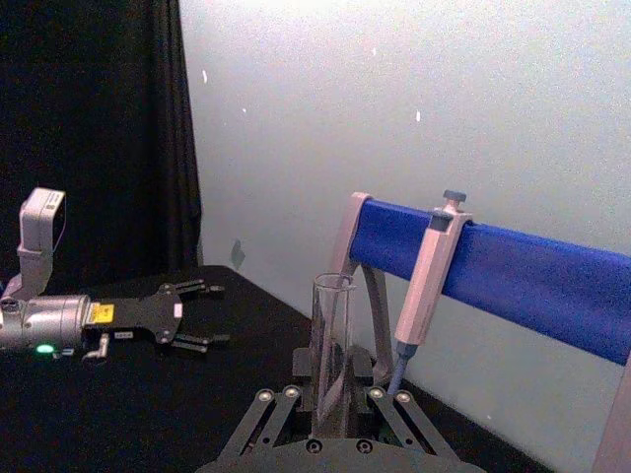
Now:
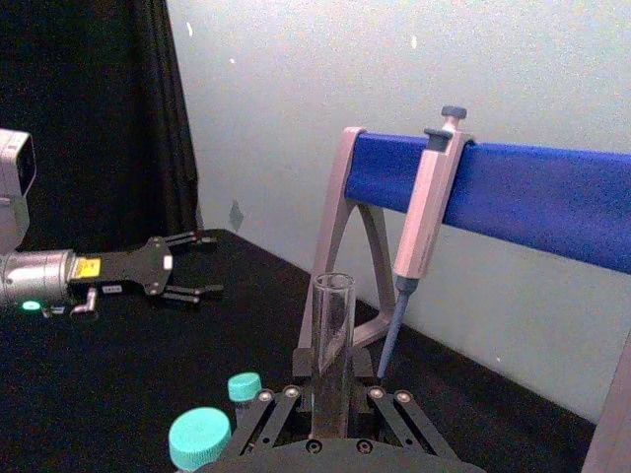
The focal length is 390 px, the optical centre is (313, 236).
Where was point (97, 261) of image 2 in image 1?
[110, 307]
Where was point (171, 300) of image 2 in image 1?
[180, 348]
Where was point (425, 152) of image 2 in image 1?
[428, 230]
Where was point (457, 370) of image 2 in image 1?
[451, 427]
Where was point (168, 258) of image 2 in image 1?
[178, 306]
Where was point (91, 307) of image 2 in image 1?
[103, 354]
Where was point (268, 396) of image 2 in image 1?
on the gripper
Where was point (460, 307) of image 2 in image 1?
[455, 365]
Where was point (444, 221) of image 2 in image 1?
[443, 291]
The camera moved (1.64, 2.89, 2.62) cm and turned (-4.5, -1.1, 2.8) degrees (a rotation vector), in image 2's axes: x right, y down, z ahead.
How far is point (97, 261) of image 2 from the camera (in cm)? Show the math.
Match in image 1: (110, 307)
Lens distortion: small
Corrected for the turn = (110, 307) rotated by (4.5, 1.1, -2.8) degrees = (125, 285)
Parallax in x = 125 - 97 = 28 px
Pixels from centre = 125 - 313 = -188 px
Depth = (focal length × move right - pixels from centre × move ahead) / parallax = (390 × 1.64 - (-188) × 2.62) / 28 = (639.6 - (-492.56)) / 28 = 1132.16 / 28 = 40.4 cm
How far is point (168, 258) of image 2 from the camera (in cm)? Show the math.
Match in image 1: (178, 306)
Lens distortion: small
Corrected for the turn = (178, 306) rotated by (4.5, 1.1, -2.8) degrees = (191, 281)
Parallax in x = 191 - 168 = 23 px
Pixels from centre = 191 - 313 = -122 px
Depth = (focal length × move right - pixels from centre × move ahead) / parallax = (390 × 1.64 - (-122) × 2.62) / 23 = (639.6 - (-319.64)) / 23 = 959.24 / 23 = 41.7 cm
